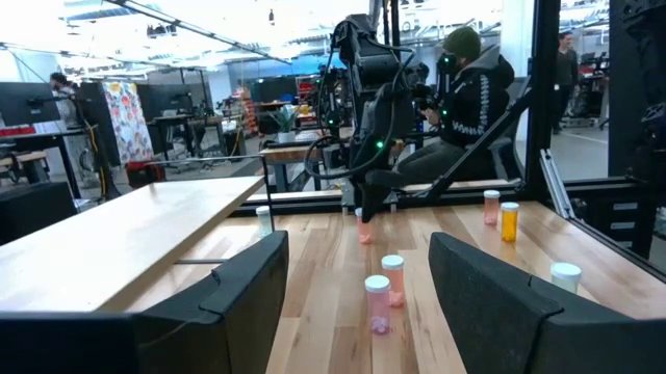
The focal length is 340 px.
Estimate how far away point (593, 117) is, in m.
4.447
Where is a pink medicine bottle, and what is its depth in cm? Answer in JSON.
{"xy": [378, 285], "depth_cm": 35.8}
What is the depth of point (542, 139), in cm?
69.0
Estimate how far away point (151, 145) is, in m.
4.221
